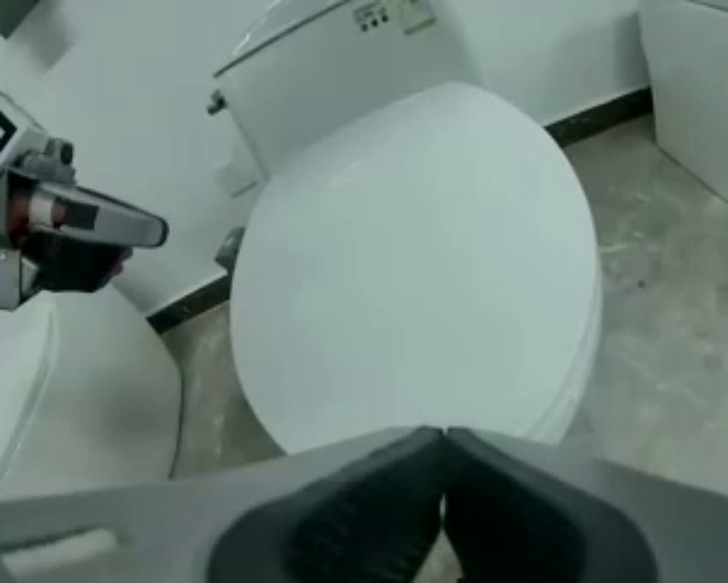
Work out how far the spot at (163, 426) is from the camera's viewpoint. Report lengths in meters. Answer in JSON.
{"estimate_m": 0.956}
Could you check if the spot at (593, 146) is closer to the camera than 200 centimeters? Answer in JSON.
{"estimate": true}
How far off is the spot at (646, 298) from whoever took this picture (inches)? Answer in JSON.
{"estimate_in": 22.3}
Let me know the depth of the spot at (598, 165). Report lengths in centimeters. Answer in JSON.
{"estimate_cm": 81.8}
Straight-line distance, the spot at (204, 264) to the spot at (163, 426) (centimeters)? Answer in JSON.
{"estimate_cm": 50.4}
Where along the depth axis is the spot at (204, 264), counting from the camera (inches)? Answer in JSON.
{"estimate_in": 46.8}
